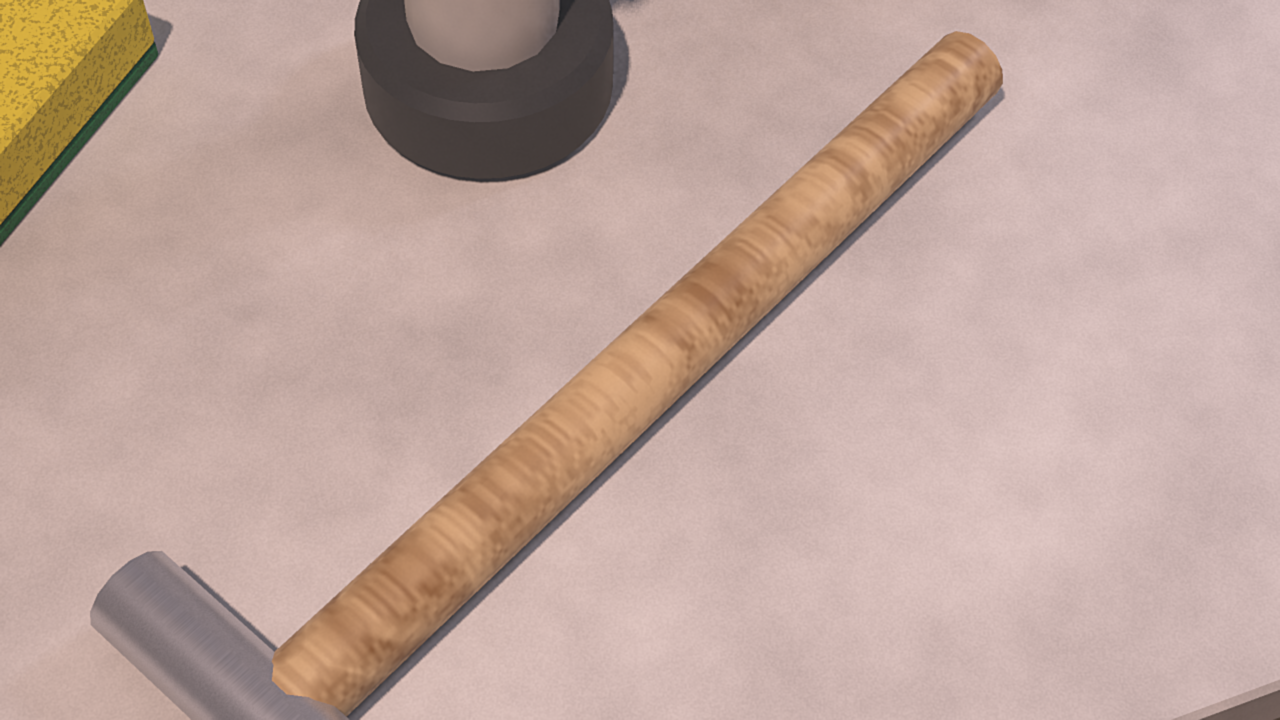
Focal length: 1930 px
> Please compute the straight-line distance between the spot at pixel <259, 374> and the spot at pixel <615, 92>. Measure in millimetres. Return JSON.
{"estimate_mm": 152}
> Q: distance between the spot at pixel <793, 692> and the spot at pixel <1038, 161>? Measure in millimetres. Return JSON.
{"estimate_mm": 203}
> Depth to the spot at pixel <615, 92>, please. Measure in millimetres. Return JSON.
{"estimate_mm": 629}
> Which one is deeper in the image, the spot at pixel <793, 692> or the spot at pixel <1038, 161>? Return JSON.
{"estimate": "spot at pixel <1038, 161>"}
> Has the spot at pixel <259, 374> got more than 300mm of space between it and the camera? Return JSON.
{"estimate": true}
> Okay, the spot at pixel <69, 148> versus the spot at pixel <1166, 656>: which one's closer to the camera? Return JSON.
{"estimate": "spot at pixel <1166, 656>"}
